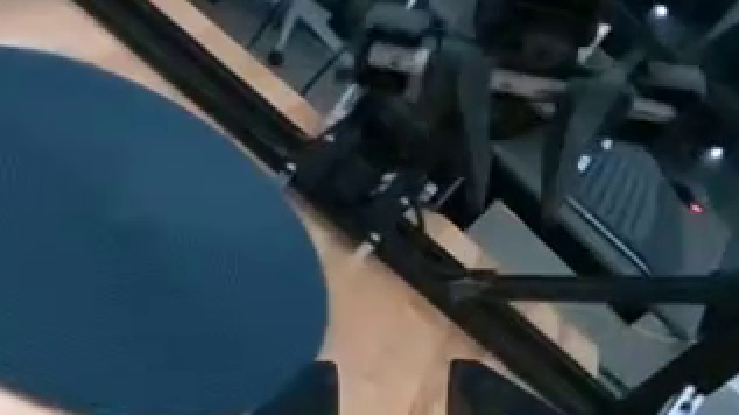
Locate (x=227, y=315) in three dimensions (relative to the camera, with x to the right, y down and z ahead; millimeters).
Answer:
(-109, 83, 565)

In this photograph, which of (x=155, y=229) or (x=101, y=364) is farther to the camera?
(x=155, y=229)

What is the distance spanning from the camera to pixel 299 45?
2.890m

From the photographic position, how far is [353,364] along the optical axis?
0.611 meters

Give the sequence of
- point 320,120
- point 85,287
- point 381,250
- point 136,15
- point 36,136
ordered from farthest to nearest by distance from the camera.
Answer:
point 320,120 → point 136,15 → point 381,250 → point 36,136 → point 85,287

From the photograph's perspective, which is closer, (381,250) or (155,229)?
(155,229)

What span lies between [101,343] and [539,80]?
0.311 metres

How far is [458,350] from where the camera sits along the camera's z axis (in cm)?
72.0

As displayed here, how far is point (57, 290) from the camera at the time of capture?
0.485 m

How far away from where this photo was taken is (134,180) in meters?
0.621

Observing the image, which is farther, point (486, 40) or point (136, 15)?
point (136, 15)

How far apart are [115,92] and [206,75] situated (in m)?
0.128

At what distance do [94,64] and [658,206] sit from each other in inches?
31.98

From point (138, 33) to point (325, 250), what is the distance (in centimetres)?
30.8

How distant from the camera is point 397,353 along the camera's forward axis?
659mm

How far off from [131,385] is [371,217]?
1.095ft

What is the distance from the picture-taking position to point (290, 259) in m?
0.668

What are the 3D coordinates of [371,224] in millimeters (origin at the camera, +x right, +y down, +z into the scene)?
(1, 18, 743)

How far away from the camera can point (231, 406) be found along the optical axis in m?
0.501

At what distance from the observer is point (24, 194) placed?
533 millimetres

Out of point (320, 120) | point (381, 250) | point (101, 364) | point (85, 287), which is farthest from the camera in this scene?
point (320, 120)

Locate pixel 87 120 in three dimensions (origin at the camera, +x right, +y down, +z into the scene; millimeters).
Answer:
(-243, -75, 642)

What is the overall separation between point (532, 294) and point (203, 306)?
33.0cm
